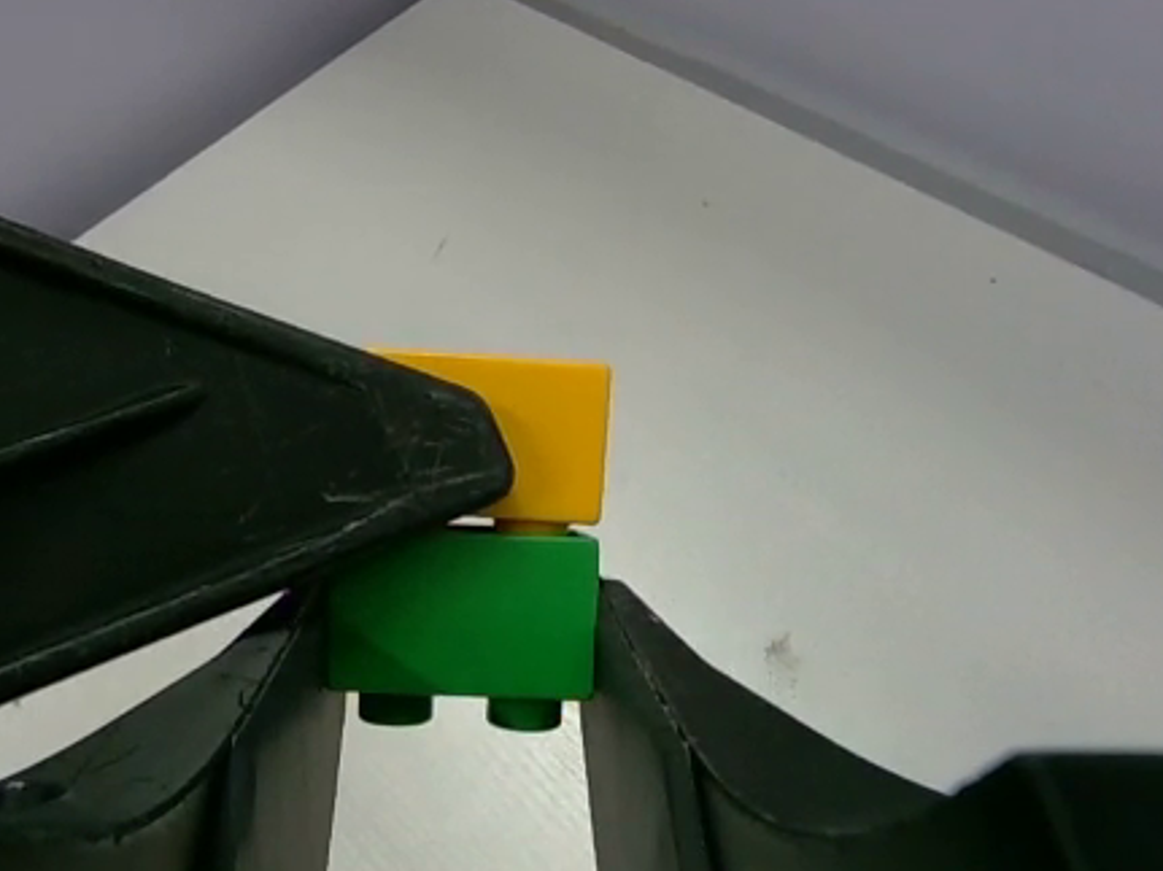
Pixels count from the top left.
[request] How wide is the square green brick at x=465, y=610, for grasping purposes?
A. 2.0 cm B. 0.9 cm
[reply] A. 2.0 cm
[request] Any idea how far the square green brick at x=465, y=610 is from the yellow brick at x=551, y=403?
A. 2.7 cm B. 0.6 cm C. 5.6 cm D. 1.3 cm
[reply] A. 2.7 cm
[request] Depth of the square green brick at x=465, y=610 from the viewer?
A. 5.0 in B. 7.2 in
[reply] A. 5.0 in
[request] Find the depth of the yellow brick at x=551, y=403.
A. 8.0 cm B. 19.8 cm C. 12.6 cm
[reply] C. 12.6 cm
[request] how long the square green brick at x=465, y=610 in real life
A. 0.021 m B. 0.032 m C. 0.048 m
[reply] B. 0.032 m
